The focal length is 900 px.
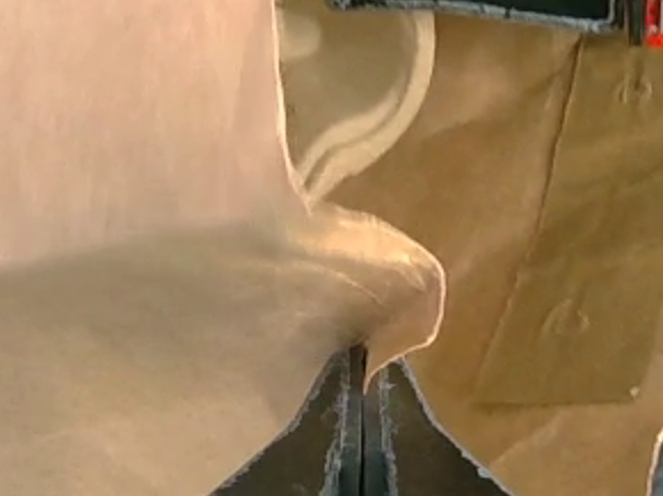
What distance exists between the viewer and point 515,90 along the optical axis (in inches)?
10.32

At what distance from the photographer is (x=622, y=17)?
214 millimetres

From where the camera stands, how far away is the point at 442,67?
0.271 m

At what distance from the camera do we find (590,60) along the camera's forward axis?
253 mm

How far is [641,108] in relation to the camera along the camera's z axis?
243mm

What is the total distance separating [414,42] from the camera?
25.3 centimetres
